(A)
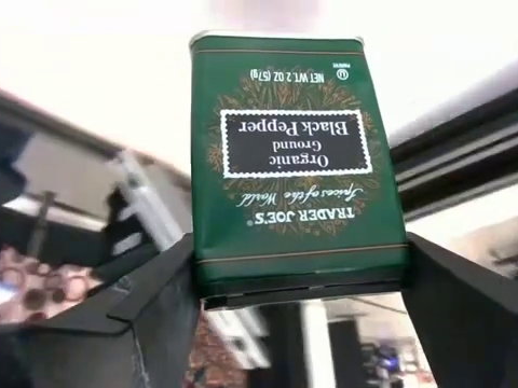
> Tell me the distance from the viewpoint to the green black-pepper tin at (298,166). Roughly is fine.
10 cm
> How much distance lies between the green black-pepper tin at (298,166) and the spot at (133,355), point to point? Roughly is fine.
6 cm
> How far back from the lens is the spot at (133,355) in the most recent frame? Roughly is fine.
6 cm
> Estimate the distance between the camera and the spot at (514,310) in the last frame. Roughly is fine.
6 cm
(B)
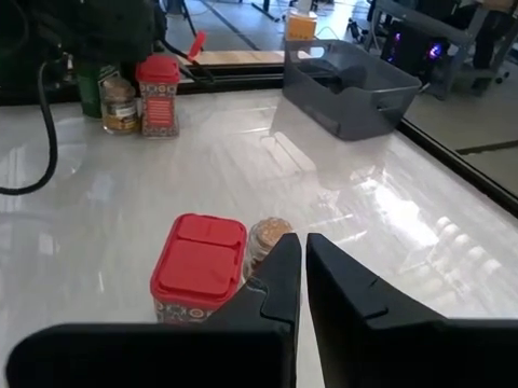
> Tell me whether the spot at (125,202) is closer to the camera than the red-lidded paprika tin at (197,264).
no
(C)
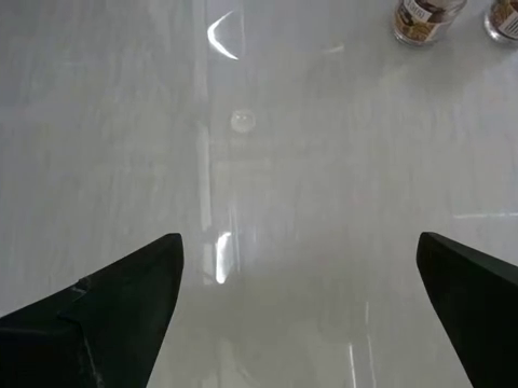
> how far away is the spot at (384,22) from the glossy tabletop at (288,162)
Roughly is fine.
14 cm
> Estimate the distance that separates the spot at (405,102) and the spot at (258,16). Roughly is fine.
13 cm
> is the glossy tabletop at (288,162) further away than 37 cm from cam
no
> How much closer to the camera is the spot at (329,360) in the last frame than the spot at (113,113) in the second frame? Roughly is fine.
22 cm
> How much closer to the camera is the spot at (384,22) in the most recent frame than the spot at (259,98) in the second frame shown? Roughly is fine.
33 cm
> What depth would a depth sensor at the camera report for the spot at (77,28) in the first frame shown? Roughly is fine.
15 cm
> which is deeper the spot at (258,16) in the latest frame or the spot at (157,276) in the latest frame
the spot at (258,16) in the latest frame
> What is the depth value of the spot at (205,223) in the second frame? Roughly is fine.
23 cm
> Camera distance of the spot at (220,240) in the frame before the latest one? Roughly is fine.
22 cm
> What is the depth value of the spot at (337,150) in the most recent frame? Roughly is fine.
24 cm
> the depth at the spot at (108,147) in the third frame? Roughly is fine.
24 cm
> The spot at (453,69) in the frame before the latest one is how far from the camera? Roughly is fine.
311 cm
